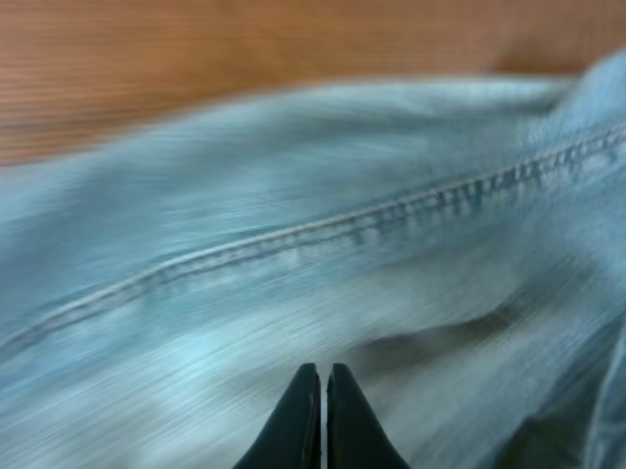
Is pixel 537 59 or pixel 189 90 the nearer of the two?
pixel 189 90

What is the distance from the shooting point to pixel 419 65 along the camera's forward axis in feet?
0.574

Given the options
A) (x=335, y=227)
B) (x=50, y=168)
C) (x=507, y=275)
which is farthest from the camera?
(x=507, y=275)

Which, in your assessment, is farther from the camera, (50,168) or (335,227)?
(335,227)

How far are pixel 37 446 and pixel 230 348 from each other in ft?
0.212

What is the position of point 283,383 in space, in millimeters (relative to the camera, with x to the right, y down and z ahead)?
(-11, 55, 157)

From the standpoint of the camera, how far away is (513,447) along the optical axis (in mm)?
185

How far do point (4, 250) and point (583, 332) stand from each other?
9.33 inches

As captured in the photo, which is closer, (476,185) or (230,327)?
(230,327)

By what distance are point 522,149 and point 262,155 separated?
0.117 meters

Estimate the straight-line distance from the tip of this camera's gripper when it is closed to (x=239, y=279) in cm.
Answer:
6.8

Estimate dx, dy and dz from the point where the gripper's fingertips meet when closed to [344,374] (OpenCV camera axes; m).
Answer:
(0.004, -0.006, -0.011)

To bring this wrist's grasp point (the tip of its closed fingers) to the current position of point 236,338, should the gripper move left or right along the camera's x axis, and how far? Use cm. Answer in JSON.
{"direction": "left", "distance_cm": 3.0}

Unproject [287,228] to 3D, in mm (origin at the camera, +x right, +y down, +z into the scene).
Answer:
(-9, -2, 159)

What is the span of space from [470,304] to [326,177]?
8.4 cm

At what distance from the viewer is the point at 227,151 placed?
6.02 inches

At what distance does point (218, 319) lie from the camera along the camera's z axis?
0.151 m

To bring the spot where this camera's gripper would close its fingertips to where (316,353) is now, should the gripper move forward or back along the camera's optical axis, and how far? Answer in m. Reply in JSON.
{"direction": "forward", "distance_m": 0.066}

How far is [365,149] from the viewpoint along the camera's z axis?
16.8 cm

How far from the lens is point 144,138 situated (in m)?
0.144

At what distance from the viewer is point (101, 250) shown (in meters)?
0.142

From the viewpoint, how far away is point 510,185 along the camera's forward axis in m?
0.186

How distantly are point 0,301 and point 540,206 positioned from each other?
0.212m

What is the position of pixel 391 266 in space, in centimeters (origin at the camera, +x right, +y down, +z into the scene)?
(3.2, 1.3, 17.1)

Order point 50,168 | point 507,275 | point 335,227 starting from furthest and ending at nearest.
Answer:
point 507,275
point 335,227
point 50,168

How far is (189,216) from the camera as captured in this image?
150 millimetres
